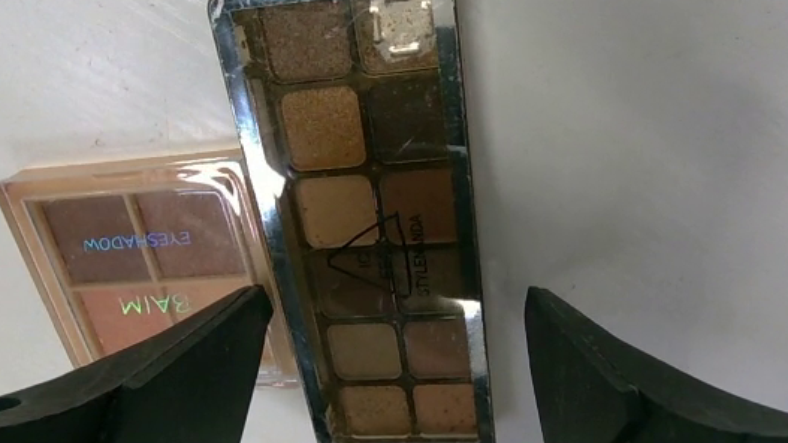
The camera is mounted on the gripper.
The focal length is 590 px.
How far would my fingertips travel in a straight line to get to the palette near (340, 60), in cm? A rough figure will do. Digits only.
6

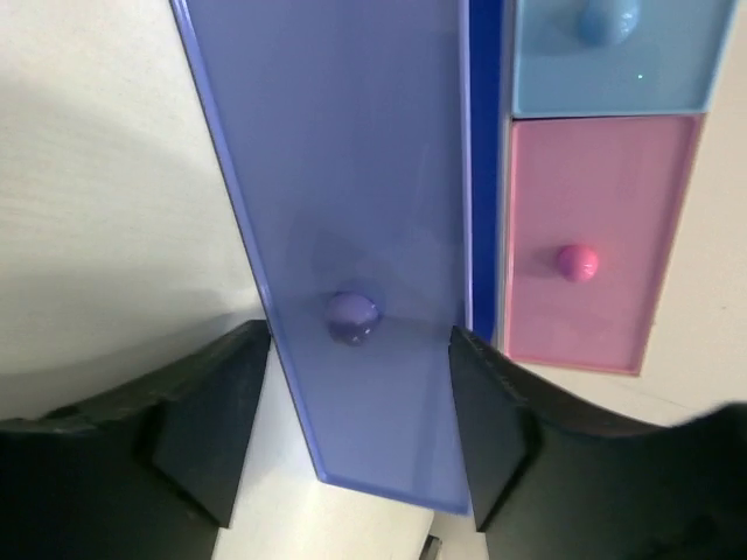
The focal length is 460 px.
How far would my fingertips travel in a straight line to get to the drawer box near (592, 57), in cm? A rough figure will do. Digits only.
15

